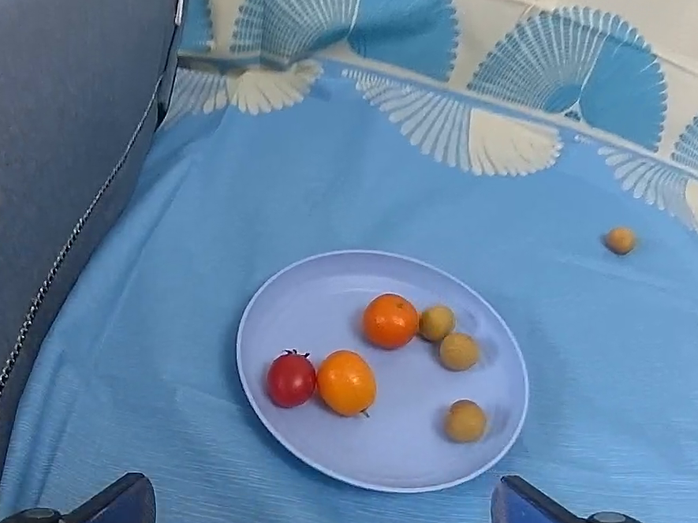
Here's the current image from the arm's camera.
### Width across the orange tomato near (345,382), please. Measure in centimetres.
3.6

### How much jaw opening does the round orange fruit require? Measure in centimetres.
3.9

### distance from camera to the pale blue plate? Measure in centimetres.
35.1

### will need to grip the red tomato near (290,378), how wide is it
Measure in centimetres.
3.3

### Measure how far the red tomato near (290,378) and the orange tomato near (345,382) are from each other. Measure in centimetres.
3.3

### i need the depth for the orange tomato near (345,382)
Measure in centimetres.
35.0

